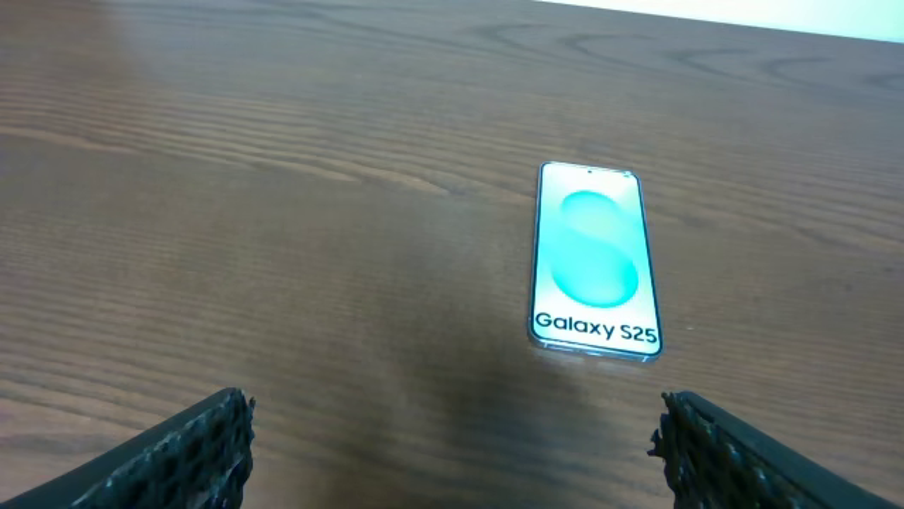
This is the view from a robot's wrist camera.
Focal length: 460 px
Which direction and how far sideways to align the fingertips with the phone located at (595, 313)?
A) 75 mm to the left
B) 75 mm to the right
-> B) 75 mm to the right
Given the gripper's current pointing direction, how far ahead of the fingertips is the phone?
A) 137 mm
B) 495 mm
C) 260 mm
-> A) 137 mm
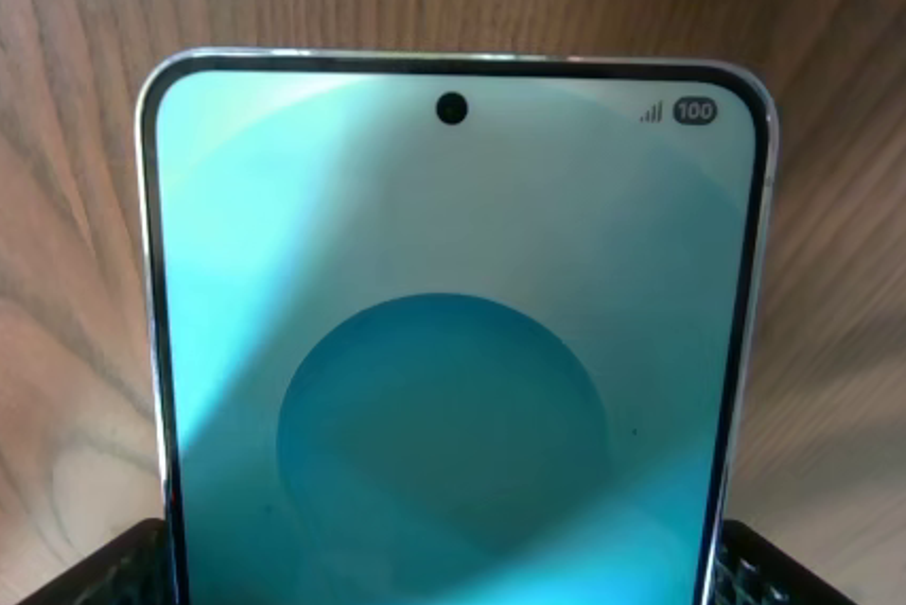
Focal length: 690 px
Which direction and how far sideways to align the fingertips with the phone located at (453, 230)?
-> 3 mm to the right
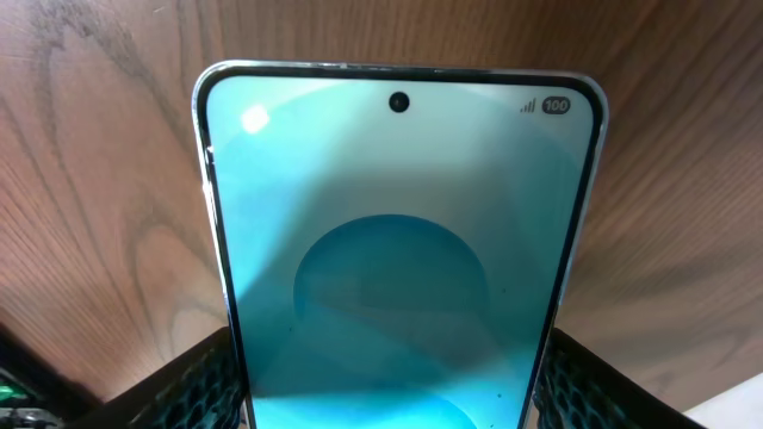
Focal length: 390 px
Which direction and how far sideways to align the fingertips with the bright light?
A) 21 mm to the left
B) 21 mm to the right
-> A) 21 mm to the left
